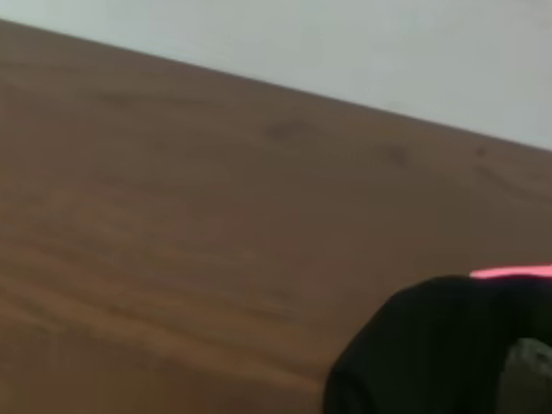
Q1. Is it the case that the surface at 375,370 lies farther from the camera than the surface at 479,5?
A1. no

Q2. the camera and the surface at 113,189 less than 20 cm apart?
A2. no

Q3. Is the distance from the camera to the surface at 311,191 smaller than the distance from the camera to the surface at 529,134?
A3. yes

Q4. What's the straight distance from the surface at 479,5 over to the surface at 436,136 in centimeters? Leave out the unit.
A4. 11.3

